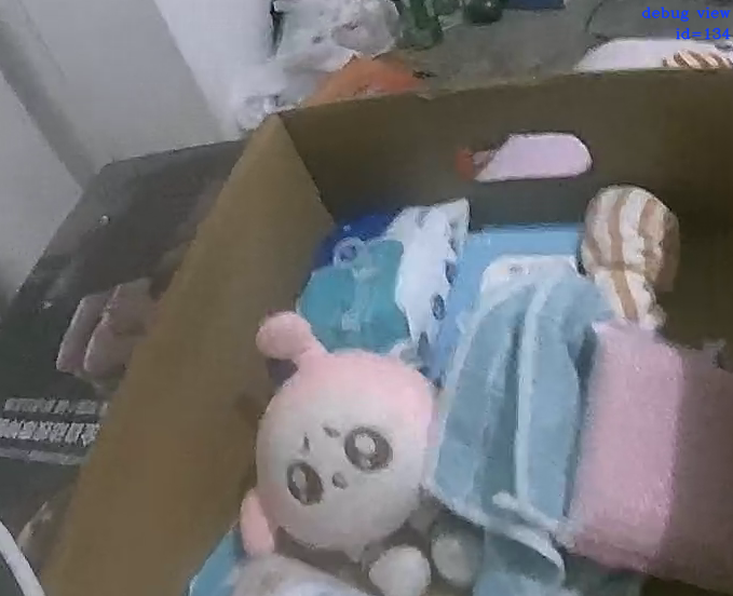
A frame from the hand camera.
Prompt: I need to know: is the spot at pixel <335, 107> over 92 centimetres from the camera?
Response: No

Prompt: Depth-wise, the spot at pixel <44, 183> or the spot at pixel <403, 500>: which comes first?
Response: The spot at pixel <403, 500>

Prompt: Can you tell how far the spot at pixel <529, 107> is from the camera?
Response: 42.3 centimetres

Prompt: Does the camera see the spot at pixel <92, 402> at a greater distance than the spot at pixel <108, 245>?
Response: No

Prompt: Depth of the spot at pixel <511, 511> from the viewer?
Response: 30.7 centimetres

